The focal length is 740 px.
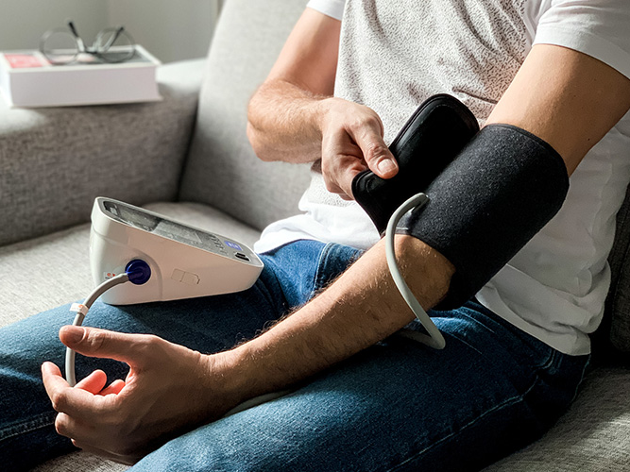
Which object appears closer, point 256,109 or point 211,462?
point 211,462

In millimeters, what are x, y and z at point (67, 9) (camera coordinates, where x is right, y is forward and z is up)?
(-842, 2502, 770)

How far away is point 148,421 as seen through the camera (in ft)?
2.33

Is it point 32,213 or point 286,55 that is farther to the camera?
point 32,213

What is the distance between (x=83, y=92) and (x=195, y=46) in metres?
1.01

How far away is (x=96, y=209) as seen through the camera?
0.84 metres

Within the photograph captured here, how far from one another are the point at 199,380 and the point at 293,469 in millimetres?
138

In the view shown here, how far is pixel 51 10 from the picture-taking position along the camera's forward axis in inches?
97.5

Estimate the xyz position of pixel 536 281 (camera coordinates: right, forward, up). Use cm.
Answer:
(25, 84, -5)

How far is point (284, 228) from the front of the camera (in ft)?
3.35

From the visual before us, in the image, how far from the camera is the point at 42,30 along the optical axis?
2.49 m

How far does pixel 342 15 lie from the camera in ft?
3.50

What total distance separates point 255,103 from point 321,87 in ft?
0.34

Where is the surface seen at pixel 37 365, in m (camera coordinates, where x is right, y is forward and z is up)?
(-0.31, 0.81, -0.14)

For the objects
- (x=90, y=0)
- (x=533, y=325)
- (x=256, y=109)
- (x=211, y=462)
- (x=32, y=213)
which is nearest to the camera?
(x=211, y=462)

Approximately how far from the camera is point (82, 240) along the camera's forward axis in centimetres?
132

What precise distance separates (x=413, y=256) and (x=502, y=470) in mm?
233

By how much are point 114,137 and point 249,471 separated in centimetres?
92

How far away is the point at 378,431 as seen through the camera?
692 mm

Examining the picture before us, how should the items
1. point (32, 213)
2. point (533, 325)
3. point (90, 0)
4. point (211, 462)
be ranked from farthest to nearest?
point (90, 0)
point (32, 213)
point (533, 325)
point (211, 462)

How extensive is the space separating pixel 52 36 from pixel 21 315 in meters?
1.72

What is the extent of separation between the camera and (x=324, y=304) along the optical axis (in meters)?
0.76

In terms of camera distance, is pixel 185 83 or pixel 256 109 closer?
pixel 256 109
